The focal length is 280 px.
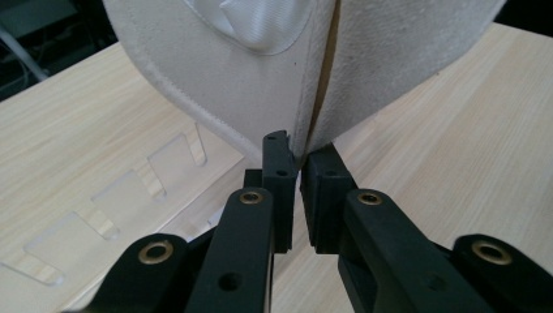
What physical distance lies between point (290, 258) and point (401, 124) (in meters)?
0.160

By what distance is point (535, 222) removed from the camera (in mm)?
200

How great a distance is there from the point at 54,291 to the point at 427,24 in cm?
23.9

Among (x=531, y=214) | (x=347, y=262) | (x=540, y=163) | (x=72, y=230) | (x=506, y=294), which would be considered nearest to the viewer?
(x=506, y=294)

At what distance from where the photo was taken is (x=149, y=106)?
0.306 m

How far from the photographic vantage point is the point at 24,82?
1.483 metres

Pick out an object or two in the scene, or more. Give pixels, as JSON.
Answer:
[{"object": "clear plastic stand", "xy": [118, 209]}]

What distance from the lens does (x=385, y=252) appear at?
2.24 inches

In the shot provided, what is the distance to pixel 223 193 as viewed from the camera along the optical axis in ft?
0.760

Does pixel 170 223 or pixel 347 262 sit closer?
pixel 347 262

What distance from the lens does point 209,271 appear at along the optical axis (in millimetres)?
53

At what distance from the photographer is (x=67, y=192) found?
0.246 m

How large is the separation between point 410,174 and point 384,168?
0.068ft

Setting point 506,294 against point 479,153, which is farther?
point 479,153

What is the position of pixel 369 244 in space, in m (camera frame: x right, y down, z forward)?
(0.021, 0.019, 0.062)

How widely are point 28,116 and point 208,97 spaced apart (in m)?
0.270

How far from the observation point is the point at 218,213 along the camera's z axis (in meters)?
0.222

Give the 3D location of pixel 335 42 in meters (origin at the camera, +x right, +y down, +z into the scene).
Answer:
(0.016, -0.032, 0.078)
